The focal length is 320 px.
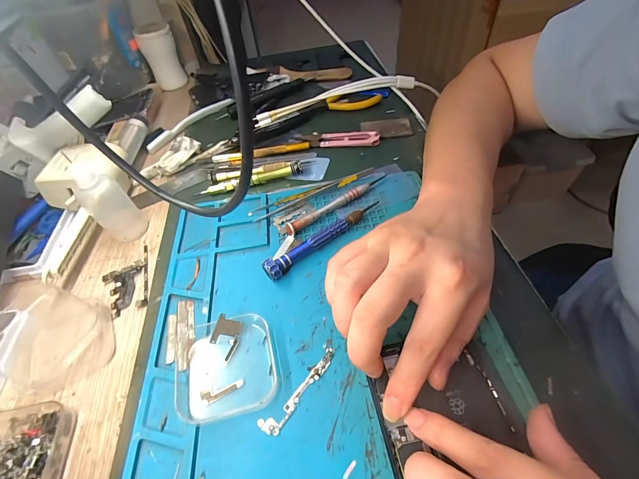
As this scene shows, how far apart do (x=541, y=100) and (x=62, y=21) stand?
0.559 metres

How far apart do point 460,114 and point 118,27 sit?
46.2cm

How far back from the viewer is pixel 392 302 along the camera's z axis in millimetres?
170

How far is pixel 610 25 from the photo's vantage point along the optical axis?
241 mm

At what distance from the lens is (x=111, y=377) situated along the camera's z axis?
0.229 metres

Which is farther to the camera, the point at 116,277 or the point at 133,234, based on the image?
the point at 133,234

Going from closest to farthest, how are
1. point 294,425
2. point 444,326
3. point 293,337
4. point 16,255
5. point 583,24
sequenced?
1. point 444,326
2. point 294,425
3. point 293,337
4. point 583,24
5. point 16,255

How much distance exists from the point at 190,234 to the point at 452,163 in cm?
24.1

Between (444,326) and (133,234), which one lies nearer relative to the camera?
(444,326)

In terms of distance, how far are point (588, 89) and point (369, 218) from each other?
0.668 feet

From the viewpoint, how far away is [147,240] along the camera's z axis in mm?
310

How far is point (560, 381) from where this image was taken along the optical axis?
19.7 centimetres

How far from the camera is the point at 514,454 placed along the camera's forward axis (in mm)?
144

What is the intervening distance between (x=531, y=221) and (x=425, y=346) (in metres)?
1.260

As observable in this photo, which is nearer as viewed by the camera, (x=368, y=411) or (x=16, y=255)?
(x=368, y=411)

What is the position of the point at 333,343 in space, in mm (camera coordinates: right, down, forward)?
(10, 74, 225)

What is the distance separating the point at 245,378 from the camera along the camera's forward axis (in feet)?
0.700

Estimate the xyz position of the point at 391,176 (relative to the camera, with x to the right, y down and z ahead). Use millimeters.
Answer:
(74, -65, 326)

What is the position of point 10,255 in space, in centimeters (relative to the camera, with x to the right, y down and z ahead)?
(-30.5, 1.6, 31.2)

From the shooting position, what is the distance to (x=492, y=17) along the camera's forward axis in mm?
628

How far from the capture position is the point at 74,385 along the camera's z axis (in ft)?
0.752

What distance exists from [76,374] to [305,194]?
0.770 feet

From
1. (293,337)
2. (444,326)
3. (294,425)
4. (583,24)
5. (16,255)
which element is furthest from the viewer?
(16,255)
